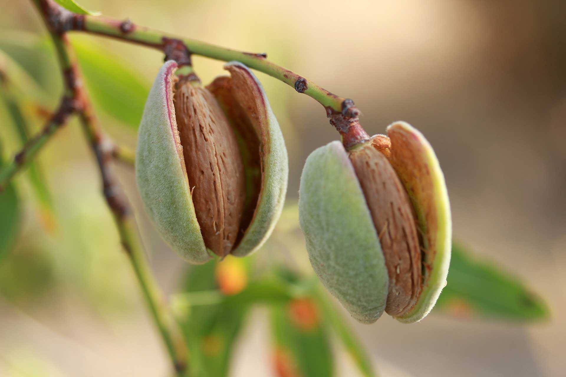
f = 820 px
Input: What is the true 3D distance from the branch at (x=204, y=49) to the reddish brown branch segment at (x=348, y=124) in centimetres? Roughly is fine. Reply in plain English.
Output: ~3 cm
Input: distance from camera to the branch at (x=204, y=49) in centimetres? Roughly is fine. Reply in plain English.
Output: Roughly 14 cm.
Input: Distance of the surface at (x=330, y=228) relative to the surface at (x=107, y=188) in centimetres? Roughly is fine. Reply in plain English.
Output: About 8 cm, straight-line.
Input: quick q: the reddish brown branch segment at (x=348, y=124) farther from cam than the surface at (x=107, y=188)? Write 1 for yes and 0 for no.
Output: 0
